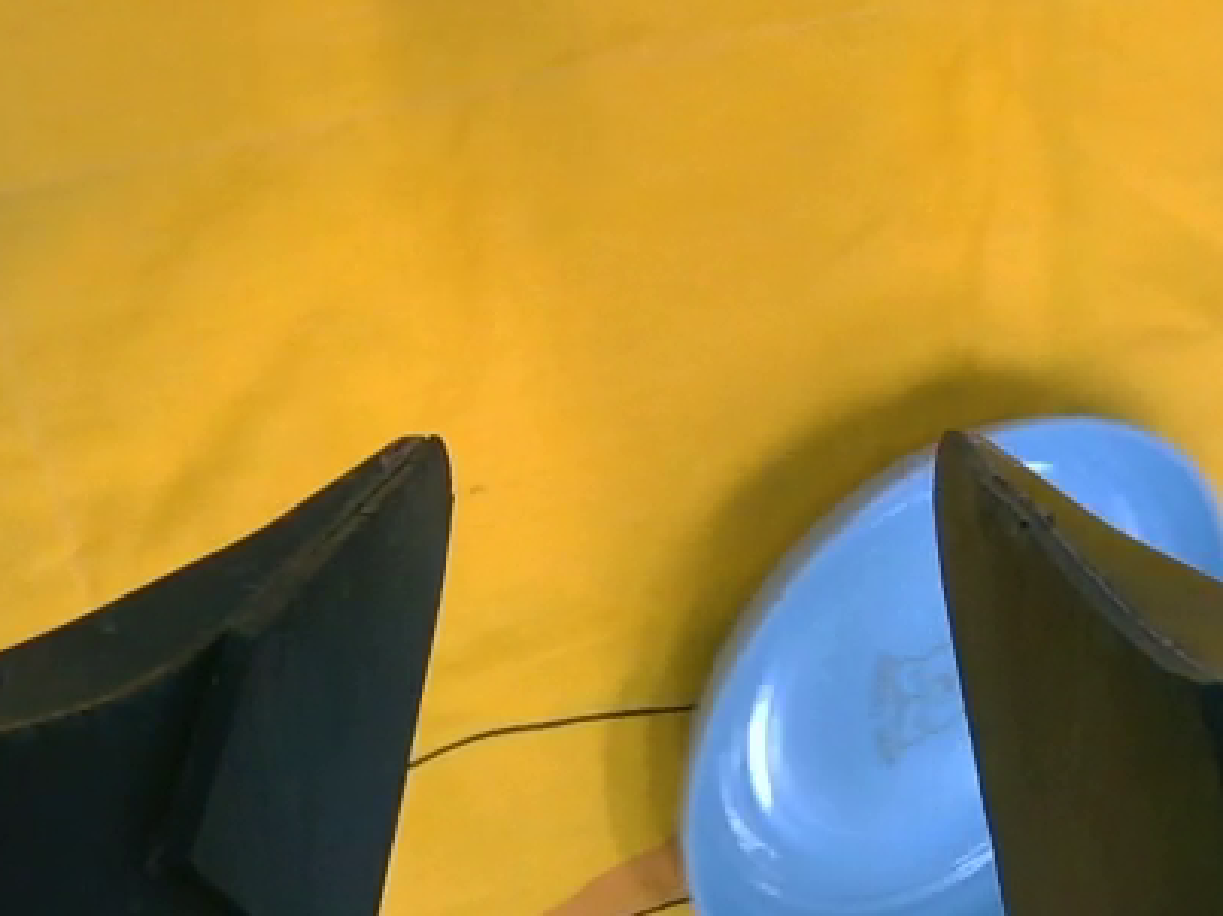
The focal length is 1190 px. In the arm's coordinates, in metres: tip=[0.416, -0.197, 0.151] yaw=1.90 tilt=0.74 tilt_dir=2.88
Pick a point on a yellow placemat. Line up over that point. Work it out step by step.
Yellow placemat: pixel (687, 180)
Going straight down, the gripper lands at: (434, 258)
Offset right in the image ≈ 0.061 m
Offset up in the image ≈ 0.012 m
Image right, in the arm's axes = (cos(yaw), sin(yaw)) = (cos(1.90), sin(1.90)) = (-0.323, 0.946)
Image up, in the arm's axes = (-sin(yaw), cos(yaw)) = (-0.946, -0.323)
Move = offset right · image right + offset up · image up = 0.061 · (-0.323, 0.946) + 0.012 · (-0.946, -0.323) = (-0.031, 0.054) m
Goal = tip + move = (0.416, -0.197) + (-0.031, 0.054) = (0.385, -0.143) m
Distance to move = √((-0.031)² + 0.054²) = 0.062 m
Already lined up (within 0.02 m)? 0.062 ≥ 0.02, so no
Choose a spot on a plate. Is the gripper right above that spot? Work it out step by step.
Plate: pixel (842, 884)
Going straight down, the gripper lands at: (434, 258)
Offset right in the image ≈ 0.114 m
Offset up in the image ≈ -0.214 m
Image right, in the arm's axes = (cos(yaw), sin(yaw)) = (cos(1.90), sin(1.90)) = (-0.323, 0.946)
Image up, in the arm's axes = (-sin(yaw), cos(yaw)) = (-0.946, -0.323)
Move = offset right · image right + offset up · image up = 0.114 · (-0.323, 0.946) + (-0.214) · (-0.946, -0.323) = (0.166, 0.177) m
Goal = tip + move = (0.416, -0.197) + (0.166, 0.177) = (0.582, -0.020) m
Distance to move = √(0.166² + 0.177²) = 0.243 m
Lined up (within 0.02 m)? 0.243 ≥ 0.02, so no
